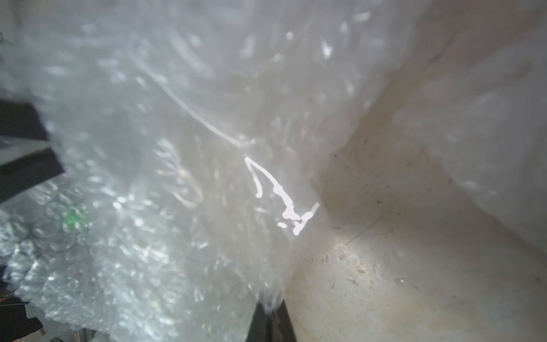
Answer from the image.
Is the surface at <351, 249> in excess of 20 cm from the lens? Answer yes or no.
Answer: No
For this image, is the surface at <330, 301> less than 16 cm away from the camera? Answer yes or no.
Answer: Yes
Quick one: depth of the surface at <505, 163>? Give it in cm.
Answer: In camera coordinates, the surface at <505, 163> has a depth of 7.0 cm.
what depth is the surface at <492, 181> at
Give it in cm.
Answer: The z-distance from the camera to the surface at <492, 181> is 7.3 cm.
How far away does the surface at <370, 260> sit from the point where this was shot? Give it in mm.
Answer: From the lens, the surface at <370, 260> is about 105 mm away.
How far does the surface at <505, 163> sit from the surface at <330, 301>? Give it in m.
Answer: As the crow flies, the surface at <330, 301> to the surface at <505, 163> is 0.107 m.
